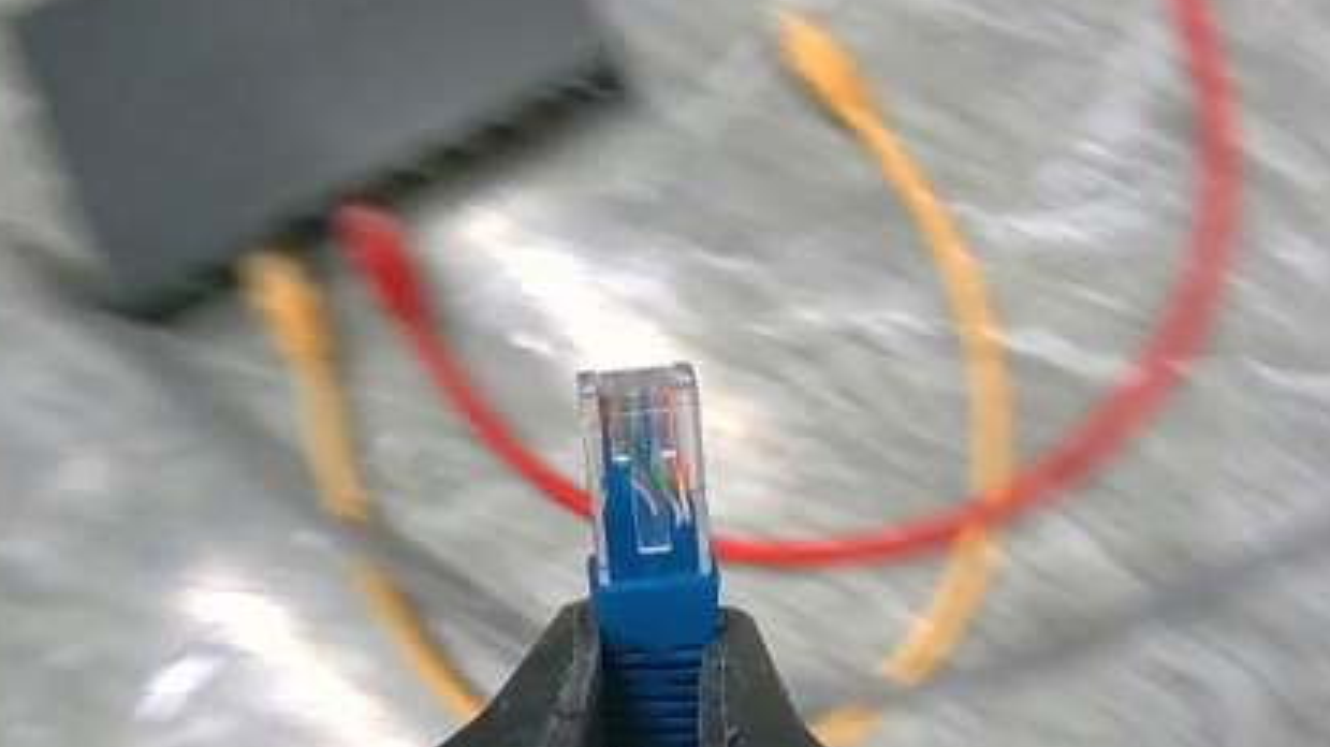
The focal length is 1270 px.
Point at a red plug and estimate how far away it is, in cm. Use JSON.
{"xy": [365, 230], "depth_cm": 35.4}
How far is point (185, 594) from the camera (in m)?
0.36
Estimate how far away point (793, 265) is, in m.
0.36
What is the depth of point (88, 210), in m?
0.35
